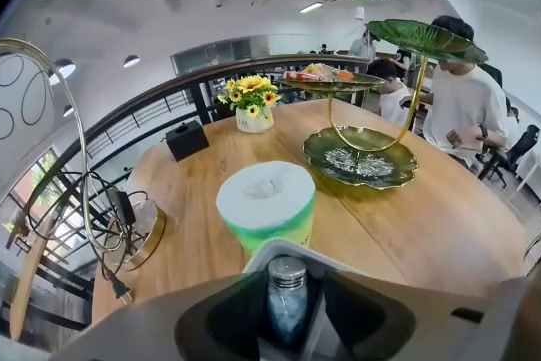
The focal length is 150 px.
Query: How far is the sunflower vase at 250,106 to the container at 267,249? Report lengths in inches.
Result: The distance is about 15.7 inches.
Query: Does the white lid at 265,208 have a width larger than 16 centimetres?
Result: nope
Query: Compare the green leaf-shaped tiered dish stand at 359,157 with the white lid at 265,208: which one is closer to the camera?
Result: The white lid is closer to the camera.
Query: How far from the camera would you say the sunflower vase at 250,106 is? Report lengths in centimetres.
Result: It's 36.8 centimetres away.
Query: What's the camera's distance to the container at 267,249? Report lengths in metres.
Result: 0.121 metres or so.
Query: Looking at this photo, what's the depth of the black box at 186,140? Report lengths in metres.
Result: 0.378 metres, roughly.
